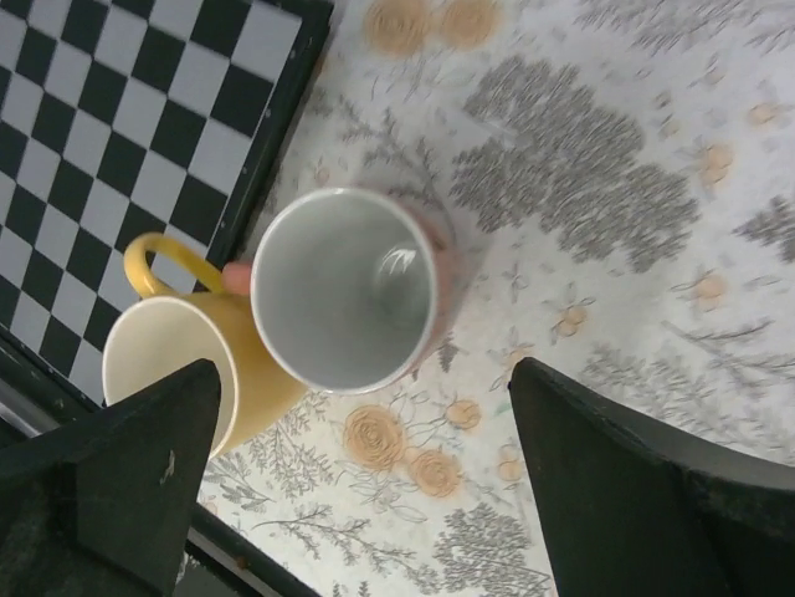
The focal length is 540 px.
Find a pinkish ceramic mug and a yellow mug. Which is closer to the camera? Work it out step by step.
Pinkish ceramic mug: at (357, 270), depth ≈ 30.4 cm
Yellow mug: at (178, 328), depth ≈ 25.7 cm
Depths: 25.7 < 30.4
Closer to the camera: yellow mug
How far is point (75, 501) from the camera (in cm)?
7.7
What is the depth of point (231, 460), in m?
0.36
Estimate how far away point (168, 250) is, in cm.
28.2
